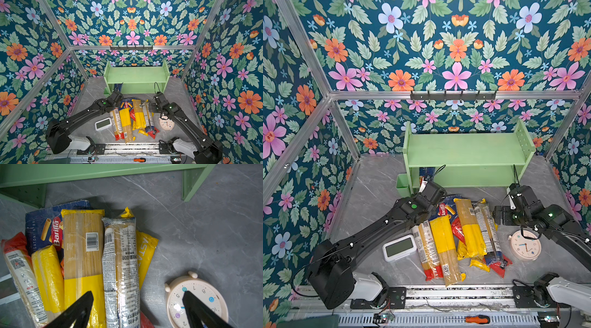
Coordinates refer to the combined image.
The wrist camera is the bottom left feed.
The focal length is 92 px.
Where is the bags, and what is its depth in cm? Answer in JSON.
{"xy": [83, 249], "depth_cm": 18.9}
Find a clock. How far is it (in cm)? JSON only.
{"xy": [199, 284], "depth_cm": 21.0}
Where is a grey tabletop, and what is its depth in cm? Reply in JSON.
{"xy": [213, 220], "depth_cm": 24.5}
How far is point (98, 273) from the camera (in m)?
0.19
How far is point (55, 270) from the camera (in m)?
0.22
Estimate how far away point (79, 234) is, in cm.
19.2
